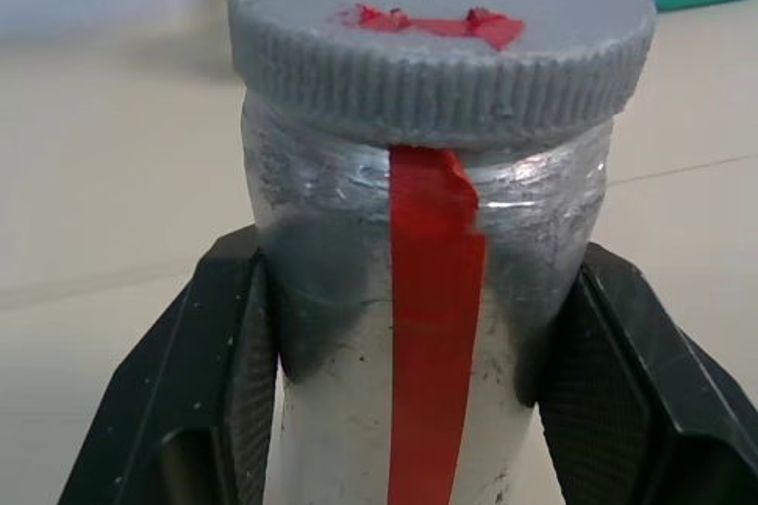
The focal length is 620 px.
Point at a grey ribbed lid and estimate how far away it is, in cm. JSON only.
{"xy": [413, 85], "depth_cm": 5.5}
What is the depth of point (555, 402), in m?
0.079
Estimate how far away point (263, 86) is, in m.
0.063
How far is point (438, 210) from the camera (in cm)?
6.0
